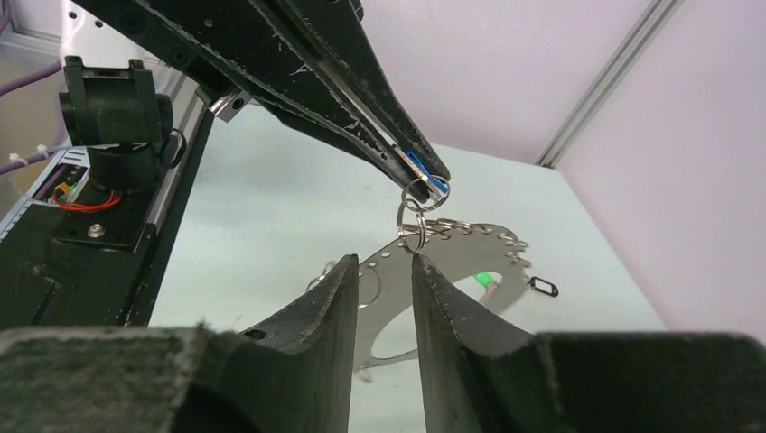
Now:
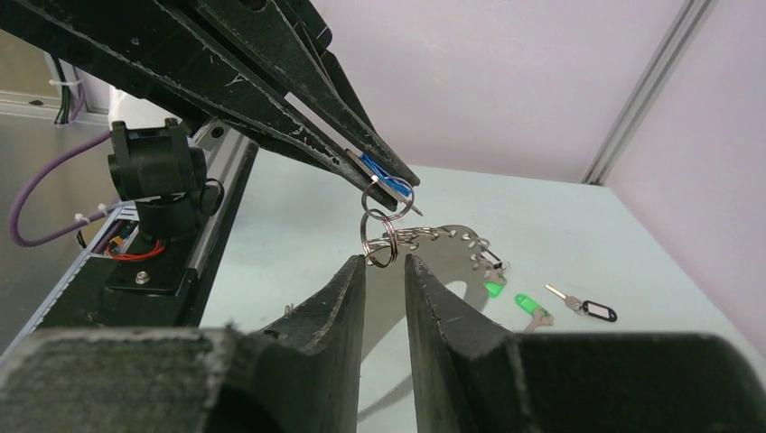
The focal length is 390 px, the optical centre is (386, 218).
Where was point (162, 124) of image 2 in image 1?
[125, 65]
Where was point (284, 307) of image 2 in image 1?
[250, 268]
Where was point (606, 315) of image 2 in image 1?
[549, 290]
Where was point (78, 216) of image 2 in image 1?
[13, 157]
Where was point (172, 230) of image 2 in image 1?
[130, 181]
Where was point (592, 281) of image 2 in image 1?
[539, 260]
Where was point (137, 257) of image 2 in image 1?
[89, 208]
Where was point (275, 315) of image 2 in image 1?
[241, 276]
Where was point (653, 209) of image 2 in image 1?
[598, 196]
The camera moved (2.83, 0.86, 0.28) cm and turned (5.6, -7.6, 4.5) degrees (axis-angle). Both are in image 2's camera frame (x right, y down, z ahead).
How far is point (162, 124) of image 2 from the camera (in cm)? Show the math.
Match in image 1: (125, 65)
Lens distortion: small
Corrected for the turn = (125, 65) rotated by (-5.6, 7.6, -4.5) degrees = (192, 134)
Parallax in x = 192 - 162 = 30 px
Pixels from centre = 192 - 386 = -194 px
Depth = (focal length * move right - pixels from centre * move ahead) / parallax = (390 * 2.83 - (-194) * 0.28) / 30 = (1103.7 - (-54.32)) / 30 = 1158.02 / 30 = 38.6 cm
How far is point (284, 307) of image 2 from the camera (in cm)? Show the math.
Match in image 1: (250, 268)
Lens distortion: small
Corrected for the turn = (250, 268) rotated by (-5.6, 7.6, -4.5) degrees = (310, 313)
Parallax in x = 310 - 284 = 26 px
Pixels from centre = 310 - 386 = -76 px
Depth = (focal length * move right - pixels from centre * move ahead) / parallax = (390 * 2.83 - (-76) * 0.28) / 26 = (1103.7 - (-21.28)) / 26 = 1124.98 / 26 = 43.3 cm
